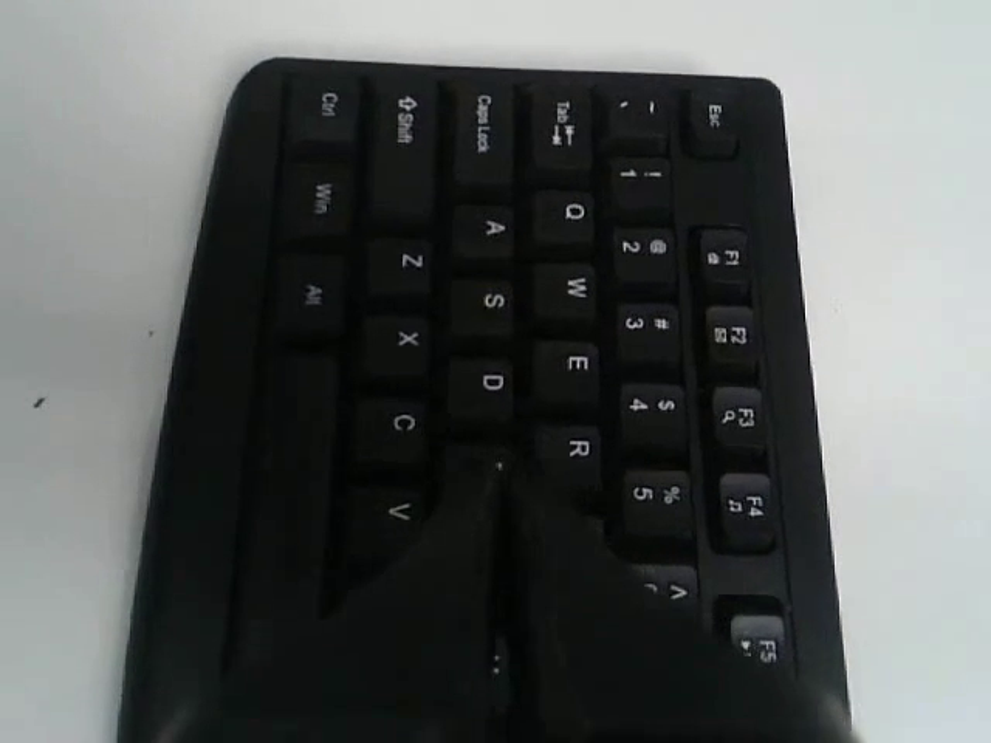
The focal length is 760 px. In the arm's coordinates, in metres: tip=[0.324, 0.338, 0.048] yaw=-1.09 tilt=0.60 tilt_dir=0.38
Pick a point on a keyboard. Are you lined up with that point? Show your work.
Keyboard: at (452, 263)
Going straight down, the gripper lands at: (484, 548)
Offset right in the picture ≈ -0.008 m
Offset up in the picture ≈ 0.063 m
Picture right, in the arm's axes = (cos(yaw), sin(yaw)) = (cos(-1.09), sin(-1.09)) = (0.462, -0.887)
Picture up, in the arm's axes = (-sin(yaw), cos(yaw)) = (0.887, 0.462)
Move = offset right × picture right + offset up × picture up = -0.008 × (0.462, -0.887) + 0.063 × (0.887, 0.462) = (0.052, 0.036) m
Goal = tip + move = (0.324, 0.338) + (0.052, 0.036) = (0.376, 0.374) m
Length of the move = √(0.052² + 0.036²) = 0.063 m
Lined up (within 0.02 m)? 0.063 ≥ 0.02, so no
